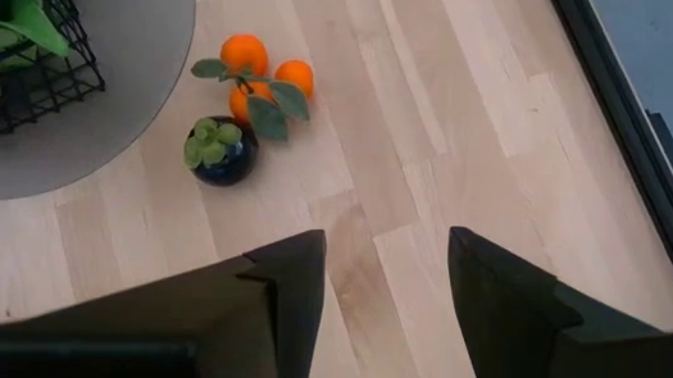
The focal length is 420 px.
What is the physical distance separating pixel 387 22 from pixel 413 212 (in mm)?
188

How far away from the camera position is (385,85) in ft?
1.294

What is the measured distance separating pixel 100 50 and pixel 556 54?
0.454 metres

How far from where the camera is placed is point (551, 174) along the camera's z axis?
37.7 cm

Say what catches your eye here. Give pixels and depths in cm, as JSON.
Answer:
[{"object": "dark round fruit", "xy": [221, 151], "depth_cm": 33.2}]

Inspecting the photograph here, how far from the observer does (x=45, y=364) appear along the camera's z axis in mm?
35

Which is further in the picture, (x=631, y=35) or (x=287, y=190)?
(x=631, y=35)

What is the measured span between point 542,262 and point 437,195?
0.109 metres

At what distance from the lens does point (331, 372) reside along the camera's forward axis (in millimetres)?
364

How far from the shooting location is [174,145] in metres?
0.398

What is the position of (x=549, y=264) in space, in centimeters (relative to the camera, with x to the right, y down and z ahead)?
(18.8, 6.7, 36.8)

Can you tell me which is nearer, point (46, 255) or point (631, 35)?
point (46, 255)

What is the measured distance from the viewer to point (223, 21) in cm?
41.2

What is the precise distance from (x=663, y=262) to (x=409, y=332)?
23.1 centimetres

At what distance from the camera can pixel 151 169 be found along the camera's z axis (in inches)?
15.59

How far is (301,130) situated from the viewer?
39.3 cm

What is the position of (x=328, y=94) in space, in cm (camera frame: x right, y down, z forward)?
(-0.8, -9.2, 39.6)

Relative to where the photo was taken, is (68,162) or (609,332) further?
(68,162)
